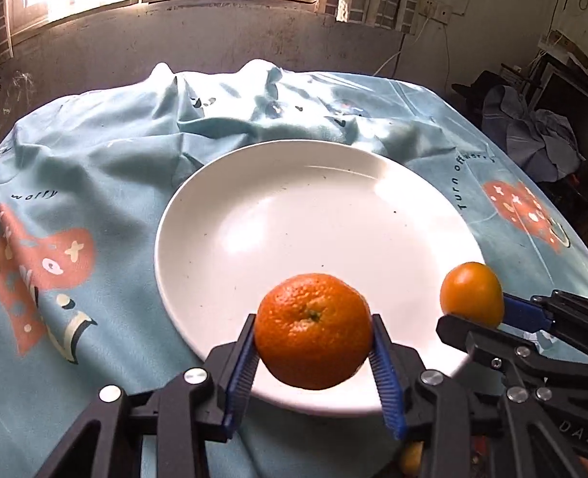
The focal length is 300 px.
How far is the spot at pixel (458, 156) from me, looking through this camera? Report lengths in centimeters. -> 35 cm.
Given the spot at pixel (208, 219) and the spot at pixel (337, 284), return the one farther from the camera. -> The spot at pixel (208, 219).
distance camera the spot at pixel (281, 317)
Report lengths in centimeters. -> 10 cm.
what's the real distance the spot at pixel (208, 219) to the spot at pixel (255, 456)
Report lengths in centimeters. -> 17 cm.
